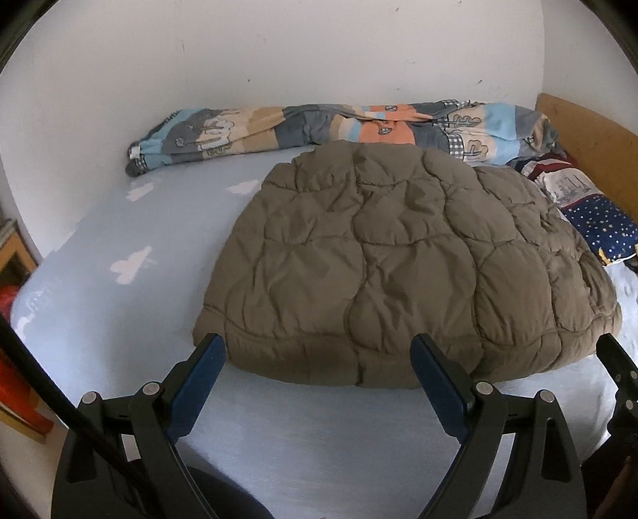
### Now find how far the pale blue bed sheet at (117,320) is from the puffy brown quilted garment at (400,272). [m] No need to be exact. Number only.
0.36

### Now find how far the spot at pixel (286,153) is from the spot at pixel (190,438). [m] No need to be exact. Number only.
0.75

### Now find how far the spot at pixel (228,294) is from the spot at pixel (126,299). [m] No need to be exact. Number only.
0.24

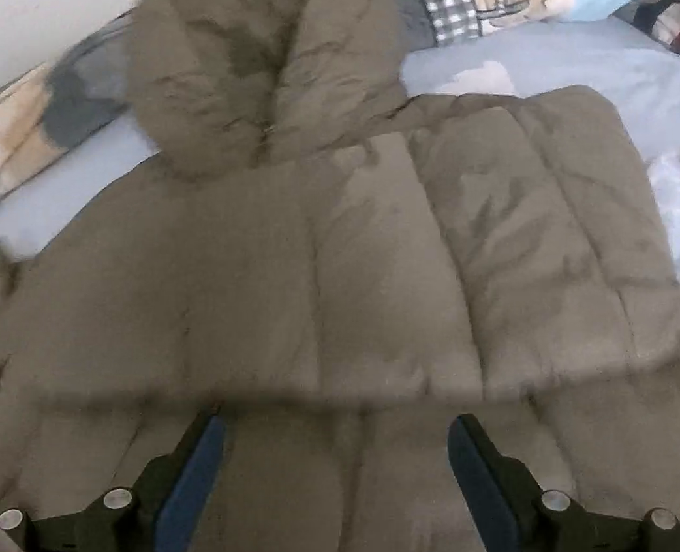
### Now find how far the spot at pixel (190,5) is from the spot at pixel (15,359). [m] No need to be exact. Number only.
0.35

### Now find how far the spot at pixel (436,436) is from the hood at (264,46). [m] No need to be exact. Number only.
0.37

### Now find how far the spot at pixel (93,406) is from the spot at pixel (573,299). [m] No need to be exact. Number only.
0.27

